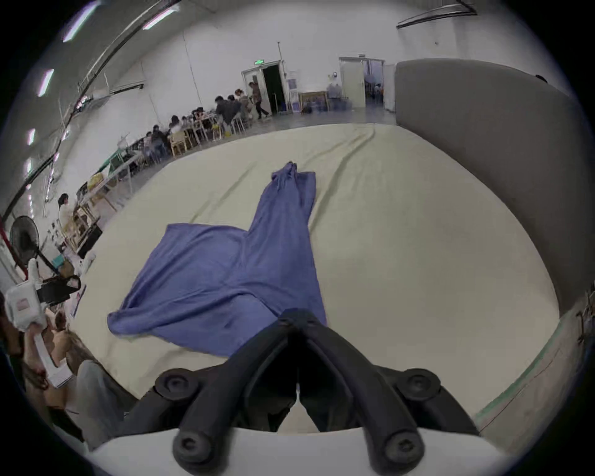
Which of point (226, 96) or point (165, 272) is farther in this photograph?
point (226, 96)

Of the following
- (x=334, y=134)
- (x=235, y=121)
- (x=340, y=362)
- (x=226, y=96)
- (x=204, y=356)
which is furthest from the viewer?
(x=226, y=96)

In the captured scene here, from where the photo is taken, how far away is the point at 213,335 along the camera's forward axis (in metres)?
0.234

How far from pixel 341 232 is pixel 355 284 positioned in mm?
118

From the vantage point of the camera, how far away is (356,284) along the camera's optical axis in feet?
0.890

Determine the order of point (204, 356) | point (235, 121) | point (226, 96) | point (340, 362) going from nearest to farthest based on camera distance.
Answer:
point (340, 362) → point (204, 356) → point (235, 121) → point (226, 96)

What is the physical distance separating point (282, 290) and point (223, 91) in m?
7.925

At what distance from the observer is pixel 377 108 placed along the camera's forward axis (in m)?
5.168

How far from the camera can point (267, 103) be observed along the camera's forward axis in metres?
5.446

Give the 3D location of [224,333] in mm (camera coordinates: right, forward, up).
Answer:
(-114, 236, -149)

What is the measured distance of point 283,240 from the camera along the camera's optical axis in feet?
1.129

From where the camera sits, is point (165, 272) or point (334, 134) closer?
point (165, 272)

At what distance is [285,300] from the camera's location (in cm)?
25.9

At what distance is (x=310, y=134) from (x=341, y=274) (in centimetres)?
89.5

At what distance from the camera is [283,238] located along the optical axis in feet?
1.144

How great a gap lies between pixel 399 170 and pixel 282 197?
0.410 meters

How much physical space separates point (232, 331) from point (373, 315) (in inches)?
8.43

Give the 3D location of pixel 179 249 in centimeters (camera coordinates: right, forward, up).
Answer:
(-29.8, 38.1, -2.7)

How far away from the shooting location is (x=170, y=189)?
0.726 meters

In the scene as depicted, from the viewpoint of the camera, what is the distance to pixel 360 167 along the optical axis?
537mm

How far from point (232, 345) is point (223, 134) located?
544.0 centimetres

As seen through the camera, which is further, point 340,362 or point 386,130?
point 386,130

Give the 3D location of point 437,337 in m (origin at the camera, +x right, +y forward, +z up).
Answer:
(0.210, 0.181, -0.149)
